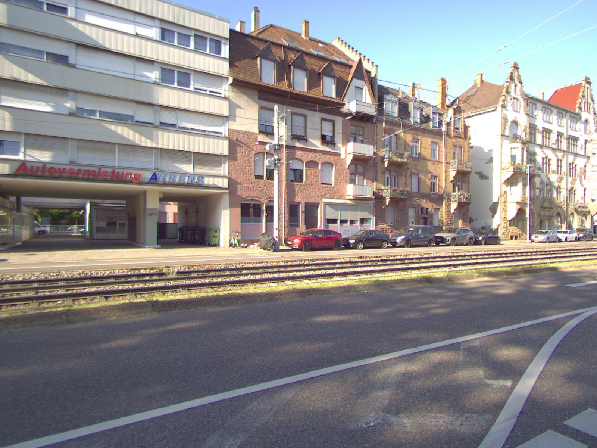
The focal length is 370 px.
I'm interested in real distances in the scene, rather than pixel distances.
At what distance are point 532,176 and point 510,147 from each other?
7.38m

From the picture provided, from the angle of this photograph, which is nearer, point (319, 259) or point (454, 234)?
point (319, 259)

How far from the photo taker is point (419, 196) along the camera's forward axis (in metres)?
38.5

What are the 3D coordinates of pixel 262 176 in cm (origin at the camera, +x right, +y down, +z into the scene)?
(-287, -361, 2876)

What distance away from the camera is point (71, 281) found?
10.0 metres

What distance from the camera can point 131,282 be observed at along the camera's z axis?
1082 centimetres

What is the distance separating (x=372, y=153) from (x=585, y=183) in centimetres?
4627

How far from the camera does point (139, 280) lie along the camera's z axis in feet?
35.7

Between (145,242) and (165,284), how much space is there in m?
17.0

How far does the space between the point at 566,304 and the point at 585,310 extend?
488mm

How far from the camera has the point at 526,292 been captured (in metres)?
8.33

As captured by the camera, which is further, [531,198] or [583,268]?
[531,198]

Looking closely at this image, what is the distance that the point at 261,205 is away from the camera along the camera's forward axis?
28921 mm

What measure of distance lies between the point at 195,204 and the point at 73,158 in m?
11.4

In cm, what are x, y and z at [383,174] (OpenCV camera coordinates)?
(895, -504, 3888)

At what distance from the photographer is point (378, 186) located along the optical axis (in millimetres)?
35186

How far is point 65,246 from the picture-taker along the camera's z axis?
23.2 m

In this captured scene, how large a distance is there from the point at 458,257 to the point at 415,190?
19.7 meters

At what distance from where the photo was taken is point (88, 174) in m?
22.3

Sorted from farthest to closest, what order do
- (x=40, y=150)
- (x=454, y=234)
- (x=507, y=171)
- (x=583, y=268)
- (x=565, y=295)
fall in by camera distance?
(x=507, y=171)
(x=454, y=234)
(x=40, y=150)
(x=583, y=268)
(x=565, y=295)

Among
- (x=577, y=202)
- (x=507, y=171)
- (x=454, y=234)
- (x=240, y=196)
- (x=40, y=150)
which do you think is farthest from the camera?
(x=577, y=202)

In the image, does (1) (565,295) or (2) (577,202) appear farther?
(2) (577,202)

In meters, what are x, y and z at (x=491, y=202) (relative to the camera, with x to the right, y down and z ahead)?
(24.14, -2.61, 46.06)
